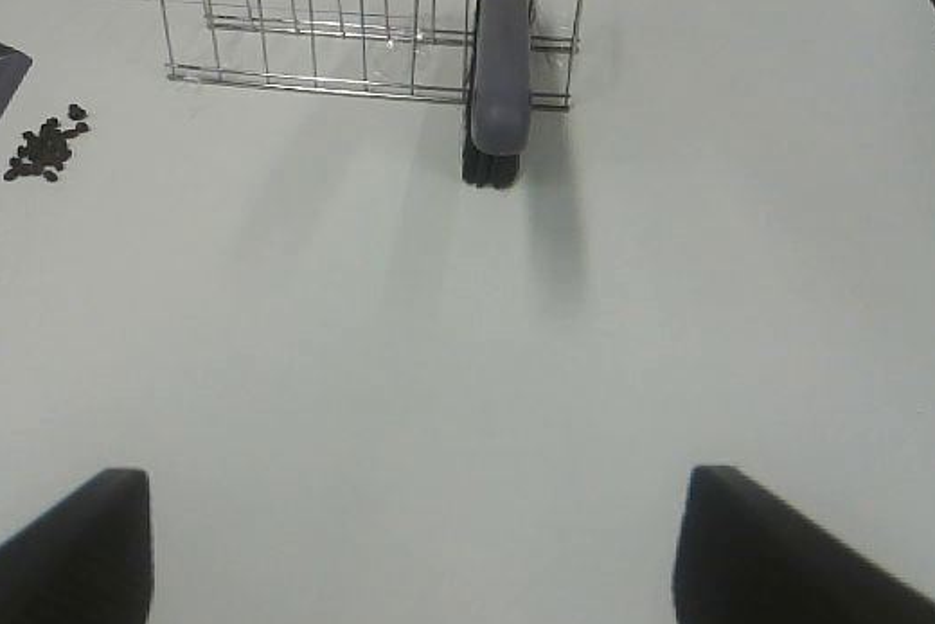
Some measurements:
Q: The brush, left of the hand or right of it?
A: The brush is positioned to the gripper's right.
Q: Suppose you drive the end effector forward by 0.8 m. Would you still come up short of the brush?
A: no
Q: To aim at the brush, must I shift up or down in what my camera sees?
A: Aiming the end effector at the brush requires, in the camera image, a move up.
